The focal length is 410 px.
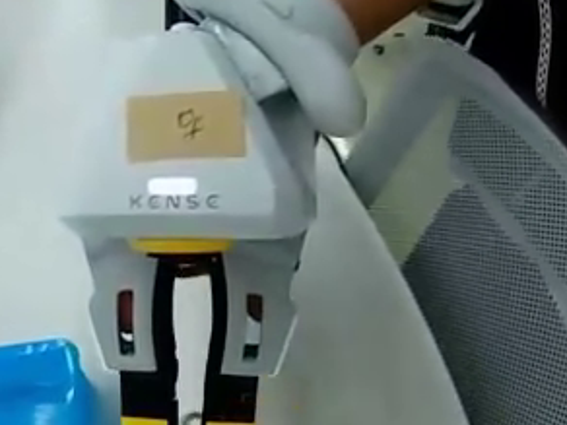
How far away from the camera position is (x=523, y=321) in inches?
10.86

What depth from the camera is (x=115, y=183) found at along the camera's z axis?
8.0 cm

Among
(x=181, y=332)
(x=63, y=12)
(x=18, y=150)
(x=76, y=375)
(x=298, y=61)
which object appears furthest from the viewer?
(x=63, y=12)

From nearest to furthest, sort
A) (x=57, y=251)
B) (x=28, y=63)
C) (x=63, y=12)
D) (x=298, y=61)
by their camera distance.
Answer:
(x=298, y=61) < (x=57, y=251) < (x=28, y=63) < (x=63, y=12)

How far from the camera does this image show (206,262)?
157mm

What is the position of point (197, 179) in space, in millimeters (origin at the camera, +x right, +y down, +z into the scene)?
(-18, -7, 83)

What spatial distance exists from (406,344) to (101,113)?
273 millimetres

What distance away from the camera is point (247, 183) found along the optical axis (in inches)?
3.33

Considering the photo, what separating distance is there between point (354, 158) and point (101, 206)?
0.342 m

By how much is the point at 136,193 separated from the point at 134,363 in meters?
0.096

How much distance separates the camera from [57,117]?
44.5cm

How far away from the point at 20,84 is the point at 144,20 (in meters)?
0.267

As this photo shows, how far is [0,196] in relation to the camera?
34.8cm

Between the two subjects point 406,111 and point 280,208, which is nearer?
point 280,208

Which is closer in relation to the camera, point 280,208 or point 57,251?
point 280,208

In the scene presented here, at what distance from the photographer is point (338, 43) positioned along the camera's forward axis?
0.287 ft

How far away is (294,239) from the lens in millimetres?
151

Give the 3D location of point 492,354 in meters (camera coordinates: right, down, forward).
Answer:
(0.179, 0.107, 0.293)

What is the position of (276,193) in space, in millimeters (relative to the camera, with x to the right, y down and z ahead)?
(-1, -4, 86)

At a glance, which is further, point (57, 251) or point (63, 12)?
point (63, 12)

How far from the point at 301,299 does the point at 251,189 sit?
23.3 centimetres

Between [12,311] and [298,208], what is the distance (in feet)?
0.941

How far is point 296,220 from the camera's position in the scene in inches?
3.79
